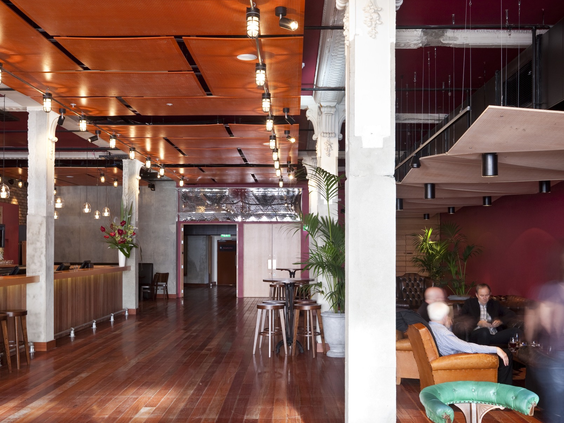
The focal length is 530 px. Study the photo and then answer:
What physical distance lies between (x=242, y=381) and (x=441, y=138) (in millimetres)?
5234

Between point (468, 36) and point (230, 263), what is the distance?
16667 millimetres

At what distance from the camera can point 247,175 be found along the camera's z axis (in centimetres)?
1525

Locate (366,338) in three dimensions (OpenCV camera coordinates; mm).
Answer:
(549, 824, 3380)

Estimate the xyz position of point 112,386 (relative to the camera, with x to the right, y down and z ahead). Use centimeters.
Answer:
(-186, 194, 576)

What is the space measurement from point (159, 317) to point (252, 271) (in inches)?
228

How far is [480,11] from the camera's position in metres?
5.56

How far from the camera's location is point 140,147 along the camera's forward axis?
10.6 metres

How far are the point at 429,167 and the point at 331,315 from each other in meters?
2.48

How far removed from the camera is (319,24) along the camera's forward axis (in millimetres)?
5956

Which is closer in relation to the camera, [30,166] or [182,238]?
[30,166]

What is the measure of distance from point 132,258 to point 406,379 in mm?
8172

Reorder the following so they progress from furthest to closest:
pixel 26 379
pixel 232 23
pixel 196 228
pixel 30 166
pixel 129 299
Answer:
pixel 196 228, pixel 129 299, pixel 30 166, pixel 26 379, pixel 232 23

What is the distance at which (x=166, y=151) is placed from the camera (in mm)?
11060

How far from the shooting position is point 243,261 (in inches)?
684

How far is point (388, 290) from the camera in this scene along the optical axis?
3412mm

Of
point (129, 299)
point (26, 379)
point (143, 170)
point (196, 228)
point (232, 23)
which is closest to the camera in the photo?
point (232, 23)

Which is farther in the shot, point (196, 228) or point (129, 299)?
point (196, 228)

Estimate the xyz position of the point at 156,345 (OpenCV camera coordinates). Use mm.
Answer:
(-1985, 2129, 8304)

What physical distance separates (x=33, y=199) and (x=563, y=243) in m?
7.98

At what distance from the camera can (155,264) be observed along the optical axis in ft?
57.2

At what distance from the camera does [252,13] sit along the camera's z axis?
4041 millimetres

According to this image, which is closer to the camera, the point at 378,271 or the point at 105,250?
the point at 378,271
